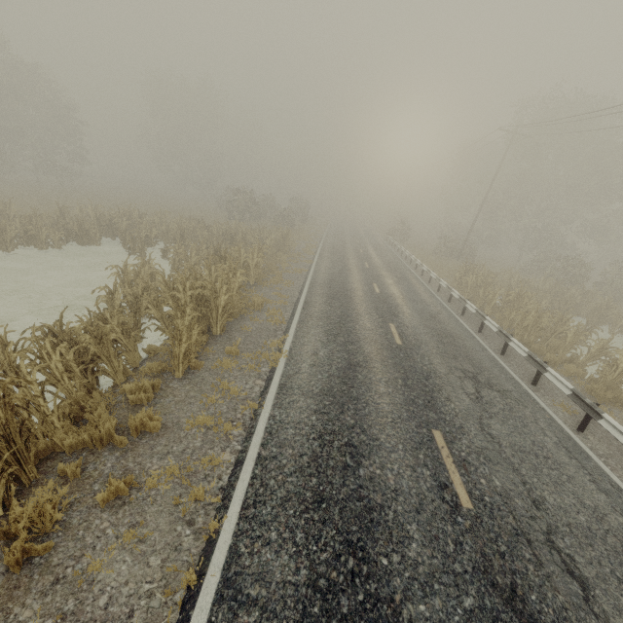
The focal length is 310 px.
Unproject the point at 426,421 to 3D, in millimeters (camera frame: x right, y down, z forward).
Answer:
(2544, 2437, 6871)

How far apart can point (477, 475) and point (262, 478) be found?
3.88 meters

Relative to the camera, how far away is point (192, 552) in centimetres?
405

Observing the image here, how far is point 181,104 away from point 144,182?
24.9 m

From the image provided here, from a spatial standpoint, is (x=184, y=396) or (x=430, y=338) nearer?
(x=184, y=396)

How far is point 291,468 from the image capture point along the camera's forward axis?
17.3ft

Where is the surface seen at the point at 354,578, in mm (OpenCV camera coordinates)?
(538, 3319, 3869)

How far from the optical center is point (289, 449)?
5672 millimetres

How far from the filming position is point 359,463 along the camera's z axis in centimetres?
554

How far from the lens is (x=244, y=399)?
23.1 feet

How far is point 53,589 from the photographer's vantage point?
11.6 feet

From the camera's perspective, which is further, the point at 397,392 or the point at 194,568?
the point at 397,392

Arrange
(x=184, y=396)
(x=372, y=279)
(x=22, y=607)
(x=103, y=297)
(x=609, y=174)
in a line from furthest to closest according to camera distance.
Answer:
(x=609, y=174), (x=372, y=279), (x=103, y=297), (x=184, y=396), (x=22, y=607)

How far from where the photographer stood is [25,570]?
364cm

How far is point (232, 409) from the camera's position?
22.0ft

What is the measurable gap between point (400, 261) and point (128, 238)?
65.3ft

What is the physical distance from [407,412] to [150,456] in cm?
525

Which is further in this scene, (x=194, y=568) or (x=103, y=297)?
(x=103, y=297)

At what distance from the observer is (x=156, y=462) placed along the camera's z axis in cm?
522

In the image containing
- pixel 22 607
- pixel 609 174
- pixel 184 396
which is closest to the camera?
pixel 22 607
